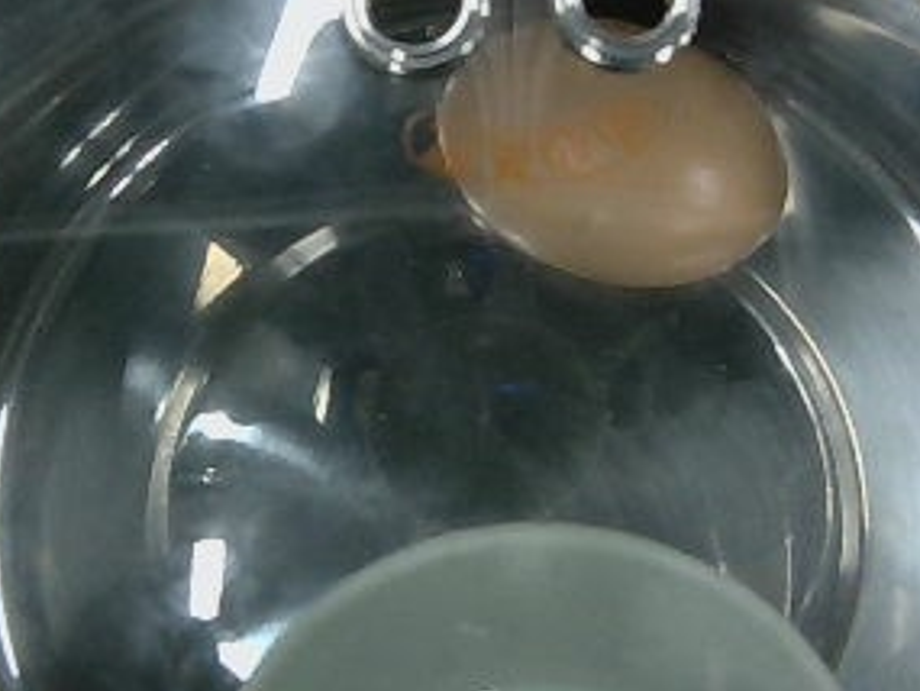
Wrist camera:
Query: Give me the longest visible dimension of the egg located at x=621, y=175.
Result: 59 mm
